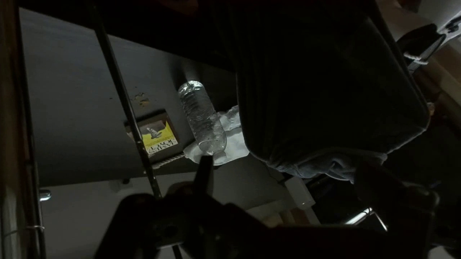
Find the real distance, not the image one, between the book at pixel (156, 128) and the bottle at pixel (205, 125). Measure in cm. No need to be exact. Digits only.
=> 18
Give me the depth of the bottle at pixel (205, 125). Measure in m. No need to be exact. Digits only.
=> 0.54
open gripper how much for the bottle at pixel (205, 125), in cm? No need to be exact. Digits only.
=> 6
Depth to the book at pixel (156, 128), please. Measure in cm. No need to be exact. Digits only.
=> 66
